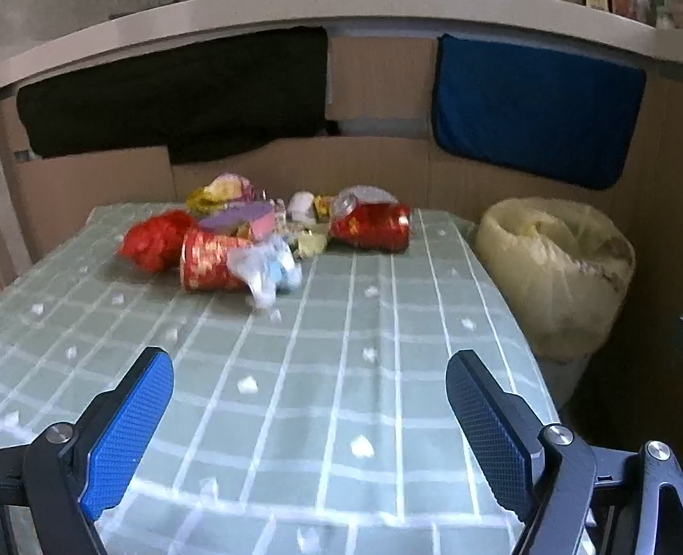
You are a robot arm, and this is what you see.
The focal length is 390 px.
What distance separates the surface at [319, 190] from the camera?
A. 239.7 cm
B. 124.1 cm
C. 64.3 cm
C
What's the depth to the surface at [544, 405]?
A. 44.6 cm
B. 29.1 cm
B
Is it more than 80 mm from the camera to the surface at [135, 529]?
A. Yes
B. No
A
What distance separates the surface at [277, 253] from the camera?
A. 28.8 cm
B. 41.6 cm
B
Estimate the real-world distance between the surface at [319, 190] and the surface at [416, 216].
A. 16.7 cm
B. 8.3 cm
A
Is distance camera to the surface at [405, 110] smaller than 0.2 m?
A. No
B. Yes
A
